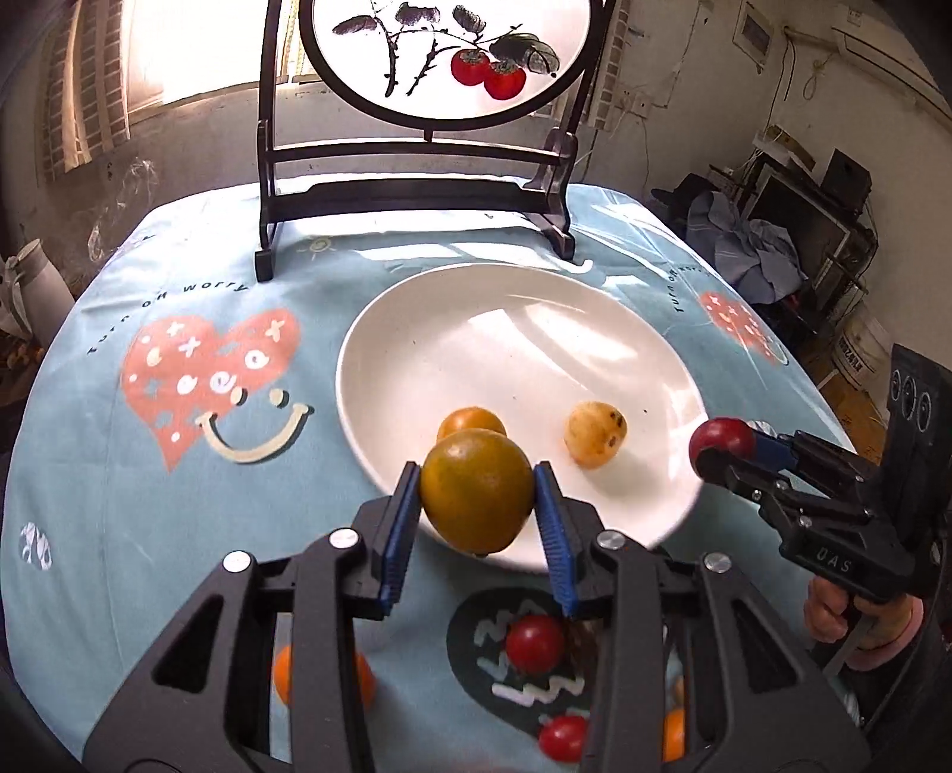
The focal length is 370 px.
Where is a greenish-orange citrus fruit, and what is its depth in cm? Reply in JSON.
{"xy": [476, 498], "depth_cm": 10.5}
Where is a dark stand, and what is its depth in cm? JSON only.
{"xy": [416, 197], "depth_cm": 37.4}
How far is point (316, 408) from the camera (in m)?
0.219
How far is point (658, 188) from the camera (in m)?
1.135
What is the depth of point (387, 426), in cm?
20.9
